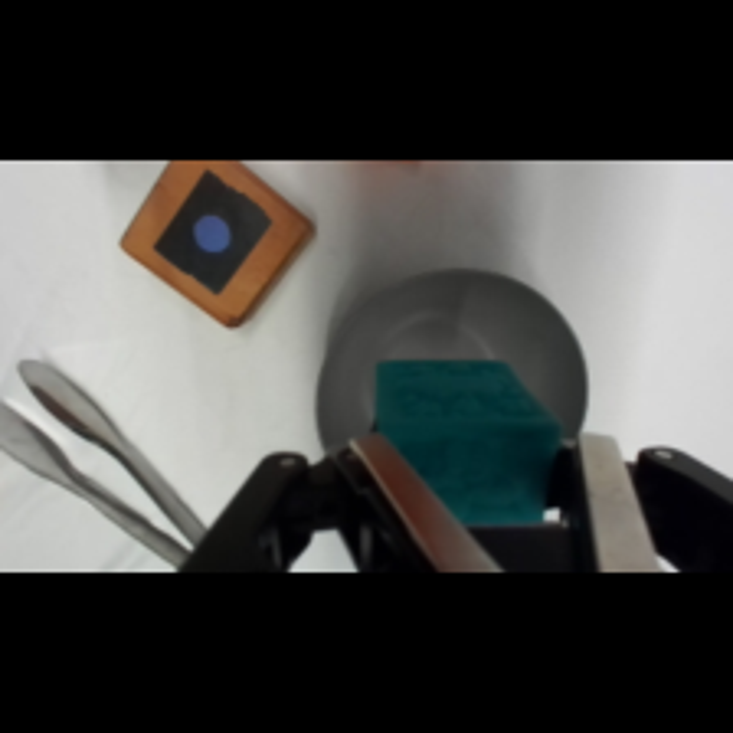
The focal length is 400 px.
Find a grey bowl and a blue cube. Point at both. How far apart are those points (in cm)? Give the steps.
Grey bowl: pixel (410, 335), depth ≈ 29.9 cm
Blue cube: pixel (463, 440), depth ≈ 11.9 cm
Offset across the image ≈ 4.8 cm
Depth offset = 29.9 - 11.9 = 18.0 cm
Total distance = √(offset across the image² + depth offset²) = √(4.8² + 18.0²) = 18.6 cm
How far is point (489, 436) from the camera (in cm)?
11.9
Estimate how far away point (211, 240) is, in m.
0.25
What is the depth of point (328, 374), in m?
0.27
